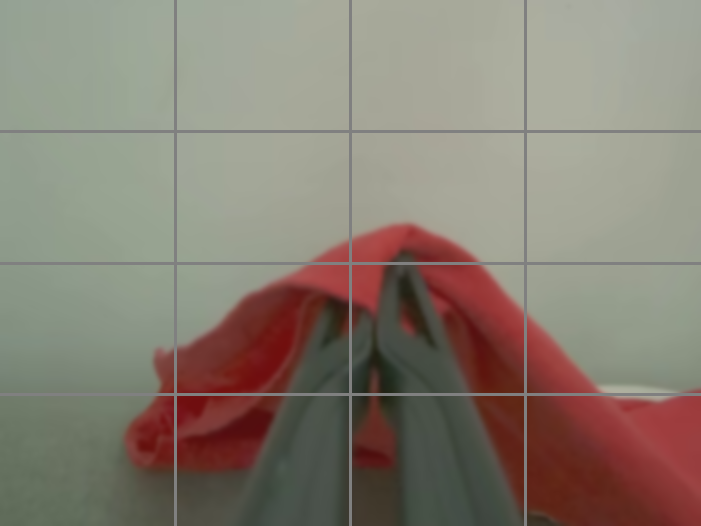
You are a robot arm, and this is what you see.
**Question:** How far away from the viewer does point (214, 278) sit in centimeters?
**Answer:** 39.1

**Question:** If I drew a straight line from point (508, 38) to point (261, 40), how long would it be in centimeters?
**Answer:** 16.5

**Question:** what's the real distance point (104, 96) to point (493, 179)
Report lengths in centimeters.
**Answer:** 27.0

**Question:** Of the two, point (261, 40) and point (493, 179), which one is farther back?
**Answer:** point (493, 179)

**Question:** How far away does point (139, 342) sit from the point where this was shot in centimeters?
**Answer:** 40.2

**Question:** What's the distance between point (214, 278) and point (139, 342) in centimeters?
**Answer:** 7.3

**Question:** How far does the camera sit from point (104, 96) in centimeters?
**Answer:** 31.5

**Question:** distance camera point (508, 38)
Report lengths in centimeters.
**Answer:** 35.3

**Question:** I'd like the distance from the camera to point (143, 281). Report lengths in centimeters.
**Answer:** 37.9

